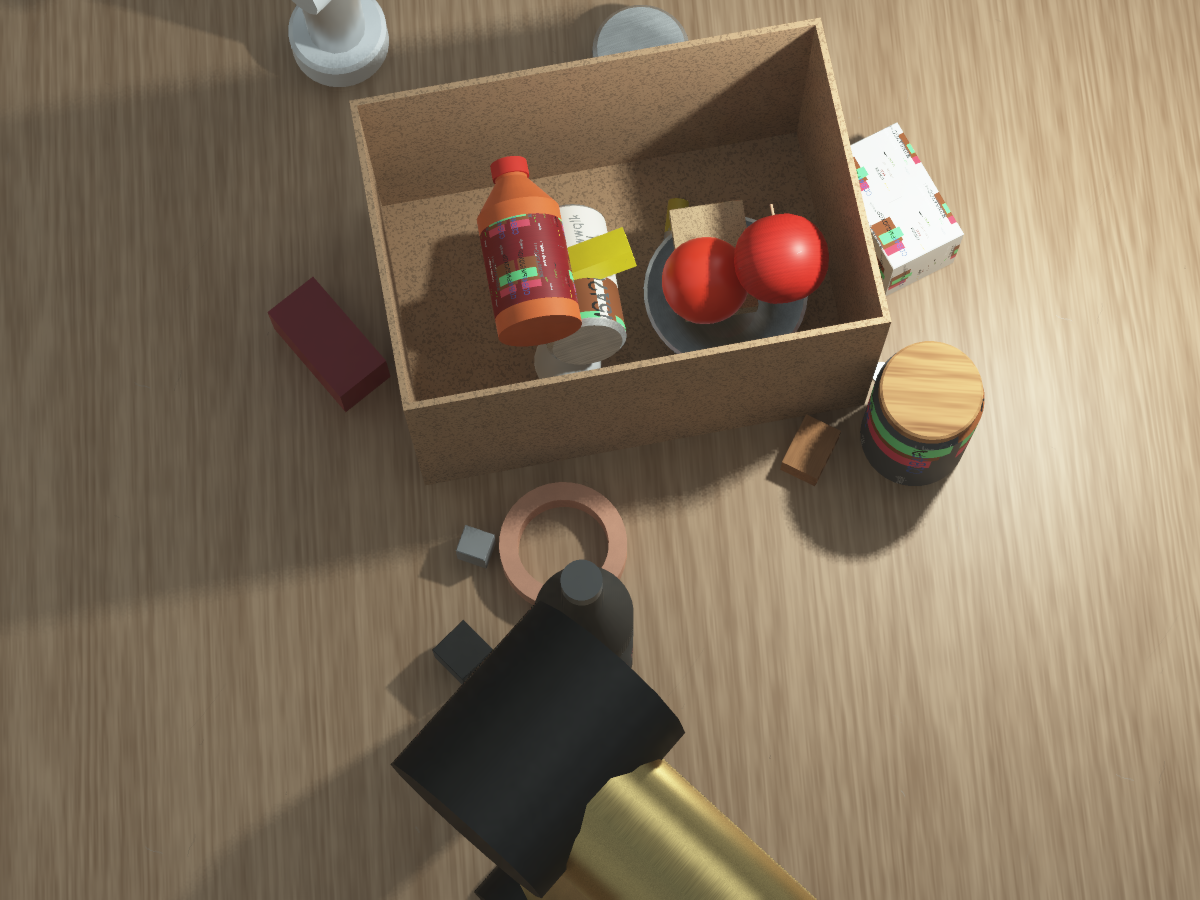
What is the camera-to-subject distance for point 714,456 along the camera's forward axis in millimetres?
2115

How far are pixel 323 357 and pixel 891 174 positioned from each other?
19.81 inches

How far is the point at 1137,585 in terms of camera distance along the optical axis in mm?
2082

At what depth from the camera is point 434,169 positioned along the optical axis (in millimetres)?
2119

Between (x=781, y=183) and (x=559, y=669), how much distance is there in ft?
3.169

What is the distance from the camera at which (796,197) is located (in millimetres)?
2175

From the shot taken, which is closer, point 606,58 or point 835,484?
point 606,58

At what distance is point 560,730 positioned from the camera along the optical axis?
1286mm

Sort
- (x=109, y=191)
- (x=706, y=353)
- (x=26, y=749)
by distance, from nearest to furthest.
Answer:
(x=706, y=353) → (x=26, y=749) → (x=109, y=191)

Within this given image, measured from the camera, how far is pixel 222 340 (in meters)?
2.146

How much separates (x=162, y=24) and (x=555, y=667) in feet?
3.661

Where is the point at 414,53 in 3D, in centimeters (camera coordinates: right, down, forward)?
(-16.5, -35.3, 221.8)

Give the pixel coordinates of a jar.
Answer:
(922, 413)

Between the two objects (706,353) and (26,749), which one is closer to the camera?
(706,353)

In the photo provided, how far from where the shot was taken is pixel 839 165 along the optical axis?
1992 millimetres

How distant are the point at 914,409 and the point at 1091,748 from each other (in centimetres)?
32.3

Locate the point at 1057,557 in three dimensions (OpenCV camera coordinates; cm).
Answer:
(38.3, 9.0, 208.9)

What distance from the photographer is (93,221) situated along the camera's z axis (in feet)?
7.142
